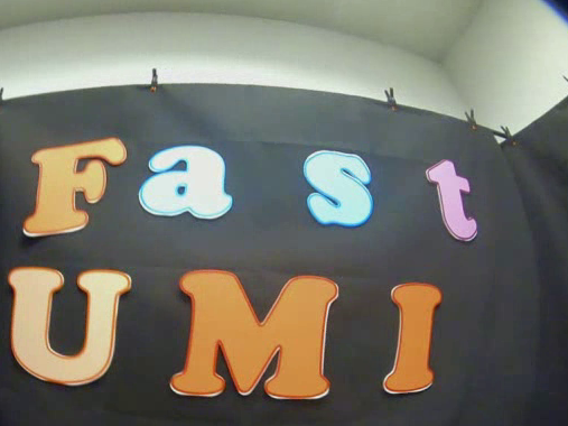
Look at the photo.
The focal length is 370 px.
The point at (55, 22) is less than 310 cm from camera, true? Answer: yes
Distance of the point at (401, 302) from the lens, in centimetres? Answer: 84.7 cm
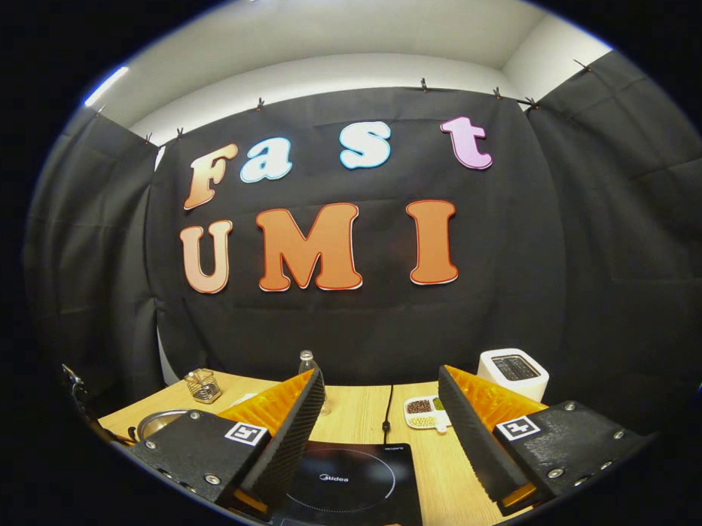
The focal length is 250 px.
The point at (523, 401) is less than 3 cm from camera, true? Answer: no
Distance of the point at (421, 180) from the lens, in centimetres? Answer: 77.4 cm
